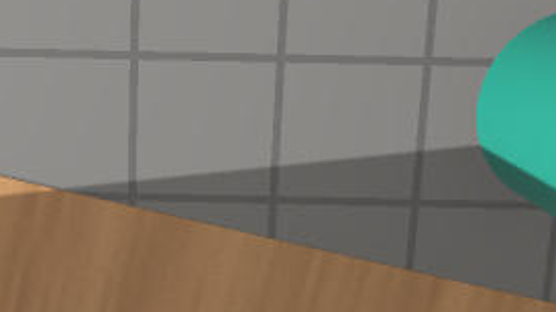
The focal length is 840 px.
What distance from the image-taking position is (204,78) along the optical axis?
11.4cm

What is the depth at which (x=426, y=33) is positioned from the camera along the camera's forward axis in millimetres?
117

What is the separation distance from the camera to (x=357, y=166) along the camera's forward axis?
120mm

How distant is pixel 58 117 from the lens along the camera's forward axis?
0.11 metres

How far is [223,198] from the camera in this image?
118 mm

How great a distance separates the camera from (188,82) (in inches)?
4.49

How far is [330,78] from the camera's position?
117 millimetres
